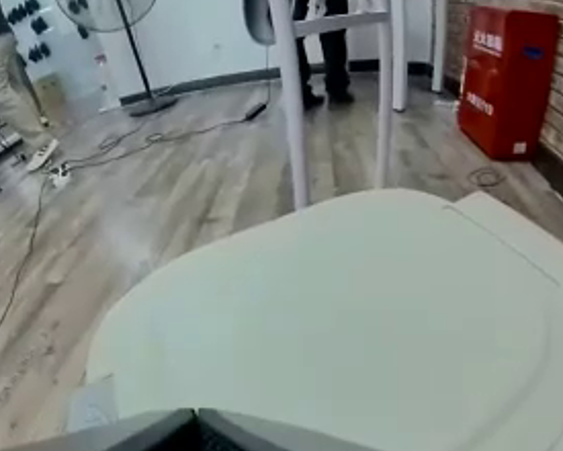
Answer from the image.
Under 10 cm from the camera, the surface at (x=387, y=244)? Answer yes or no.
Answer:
No.
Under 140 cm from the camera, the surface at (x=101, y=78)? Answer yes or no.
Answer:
No.
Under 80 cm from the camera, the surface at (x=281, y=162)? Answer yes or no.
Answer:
No.
